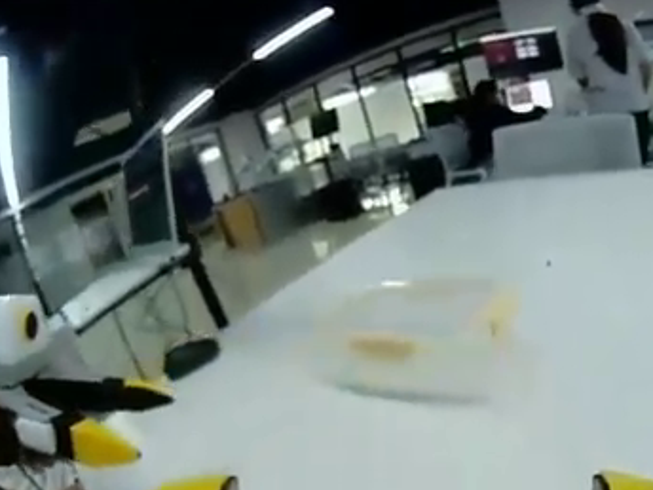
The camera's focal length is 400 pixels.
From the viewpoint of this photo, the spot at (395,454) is 0.3 m away.
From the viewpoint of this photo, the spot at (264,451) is 0.3 m away.
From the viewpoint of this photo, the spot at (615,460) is 0.2 m away.
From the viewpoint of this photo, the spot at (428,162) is 4.4 m away.
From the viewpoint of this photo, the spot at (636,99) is 1.9 m away.
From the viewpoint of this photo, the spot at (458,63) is 4.9 m away.
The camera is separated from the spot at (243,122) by 6.0 m.
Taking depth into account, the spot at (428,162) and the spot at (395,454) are 4.4 m apart.
